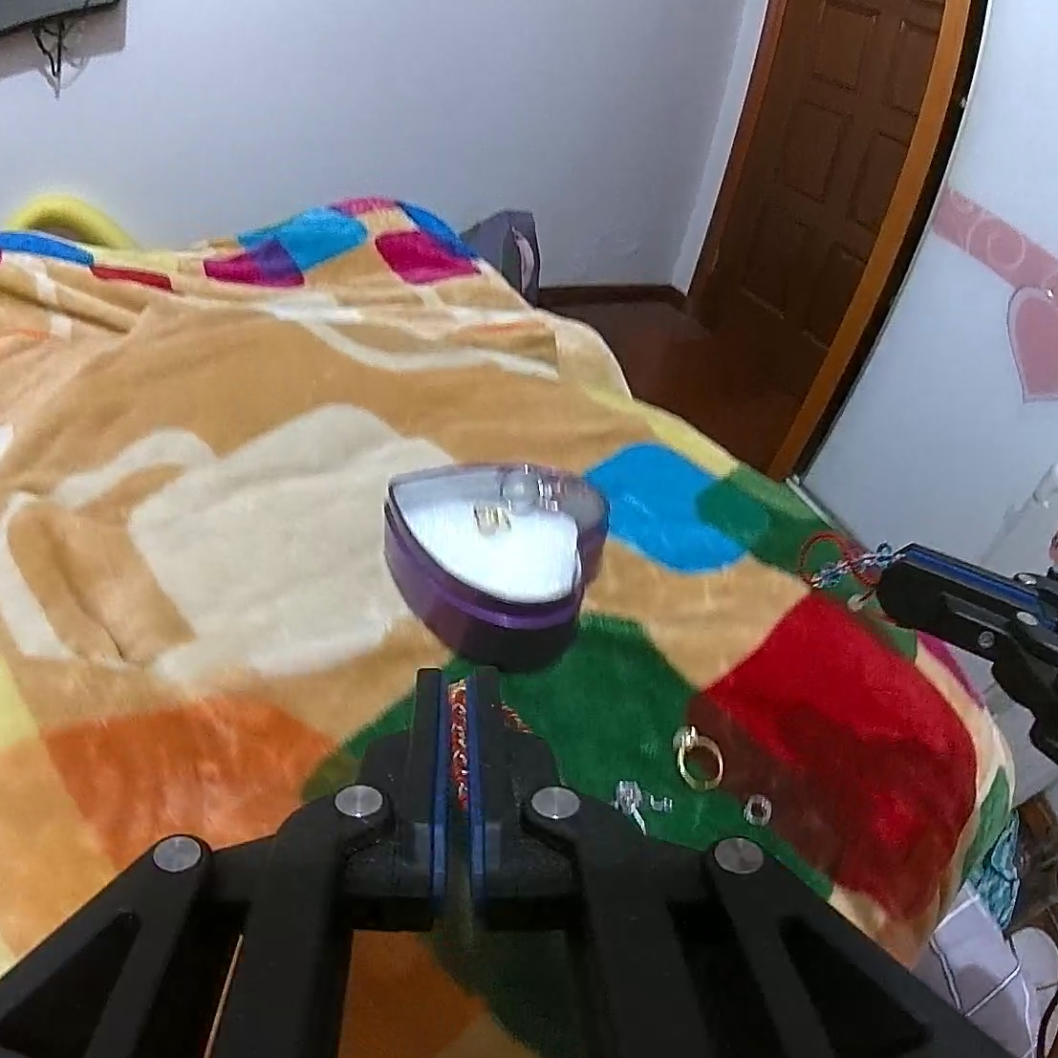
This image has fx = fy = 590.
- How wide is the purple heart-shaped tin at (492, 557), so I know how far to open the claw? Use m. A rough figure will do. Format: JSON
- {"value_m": 0.09}
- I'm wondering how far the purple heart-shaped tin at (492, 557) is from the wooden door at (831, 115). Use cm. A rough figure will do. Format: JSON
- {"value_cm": 198}
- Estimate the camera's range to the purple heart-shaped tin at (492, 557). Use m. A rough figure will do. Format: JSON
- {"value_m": 0.25}
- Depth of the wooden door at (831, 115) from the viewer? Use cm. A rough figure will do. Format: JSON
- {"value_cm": 118}
